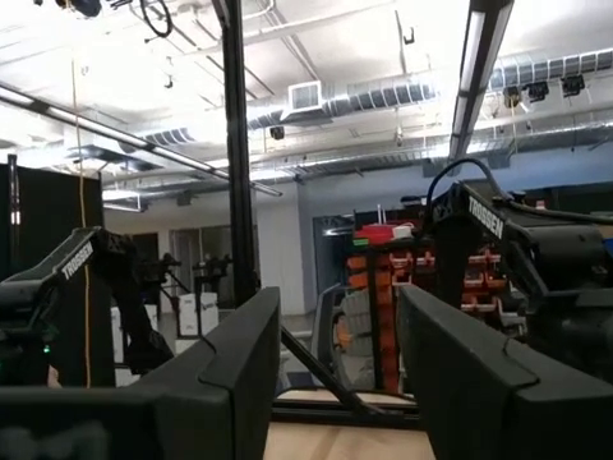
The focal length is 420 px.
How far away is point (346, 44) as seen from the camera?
131.50 inches

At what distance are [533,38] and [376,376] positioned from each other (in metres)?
2.84

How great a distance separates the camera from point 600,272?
0.35 metres

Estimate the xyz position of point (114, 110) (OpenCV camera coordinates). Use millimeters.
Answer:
(-1846, -1145, 3928)

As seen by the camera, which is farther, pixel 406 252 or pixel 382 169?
pixel 382 169

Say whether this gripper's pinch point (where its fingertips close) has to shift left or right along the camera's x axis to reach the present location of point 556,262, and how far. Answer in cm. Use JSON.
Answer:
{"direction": "right", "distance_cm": 20.1}

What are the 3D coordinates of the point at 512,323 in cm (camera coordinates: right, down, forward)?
(101.4, 46.2, 205.2)

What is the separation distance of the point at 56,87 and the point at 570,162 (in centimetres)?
510.1

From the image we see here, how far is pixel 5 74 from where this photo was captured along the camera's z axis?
3.25m

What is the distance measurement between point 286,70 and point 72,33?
65.50 inches

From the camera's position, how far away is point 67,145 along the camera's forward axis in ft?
13.33

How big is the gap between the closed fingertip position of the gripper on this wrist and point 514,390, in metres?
0.06

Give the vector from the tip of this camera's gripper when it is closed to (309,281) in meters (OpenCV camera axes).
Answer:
(0.027, 0.624, 5.058)

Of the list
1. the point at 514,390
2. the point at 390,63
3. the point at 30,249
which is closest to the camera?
the point at 514,390

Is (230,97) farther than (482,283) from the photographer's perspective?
No

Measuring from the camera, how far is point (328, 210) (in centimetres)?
530.8

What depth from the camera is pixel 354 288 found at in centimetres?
280.3

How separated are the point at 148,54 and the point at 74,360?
7.561 feet

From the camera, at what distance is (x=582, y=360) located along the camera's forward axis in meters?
0.30

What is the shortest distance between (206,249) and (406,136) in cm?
273.2

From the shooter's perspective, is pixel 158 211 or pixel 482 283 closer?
pixel 482 283

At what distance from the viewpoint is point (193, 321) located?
4.35 meters

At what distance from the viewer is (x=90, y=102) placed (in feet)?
12.33

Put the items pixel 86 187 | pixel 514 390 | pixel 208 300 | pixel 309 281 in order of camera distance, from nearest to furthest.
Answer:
pixel 514 390
pixel 86 187
pixel 208 300
pixel 309 281

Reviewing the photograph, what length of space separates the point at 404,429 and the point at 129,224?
5.16 metres

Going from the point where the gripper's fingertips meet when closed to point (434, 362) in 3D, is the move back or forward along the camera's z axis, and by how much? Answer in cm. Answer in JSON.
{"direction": "back", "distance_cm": 2.7}

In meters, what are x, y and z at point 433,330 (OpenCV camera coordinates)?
(0.025, 0.020, 0.082)
